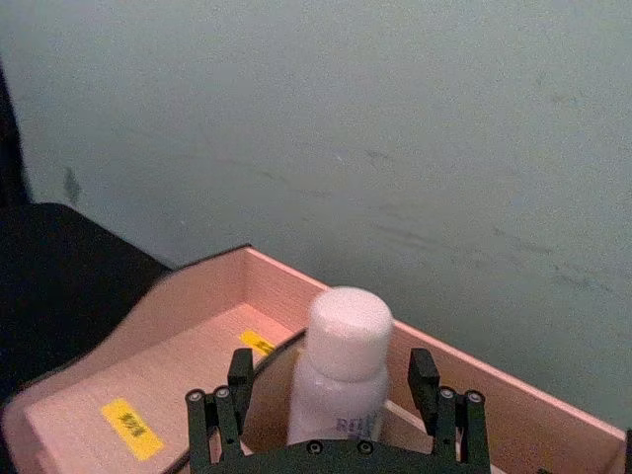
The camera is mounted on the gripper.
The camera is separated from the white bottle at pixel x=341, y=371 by 158 millimetres.
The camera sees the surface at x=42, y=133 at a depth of 728 millimetres.
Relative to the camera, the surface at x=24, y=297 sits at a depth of 471 millimetres.
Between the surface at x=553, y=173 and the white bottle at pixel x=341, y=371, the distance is 191 millimetres.
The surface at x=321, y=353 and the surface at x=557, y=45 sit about 222 millimetres from each other.
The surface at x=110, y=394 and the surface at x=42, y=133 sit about 684 millimetres from each other.
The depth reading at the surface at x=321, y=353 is 161 millimetres.
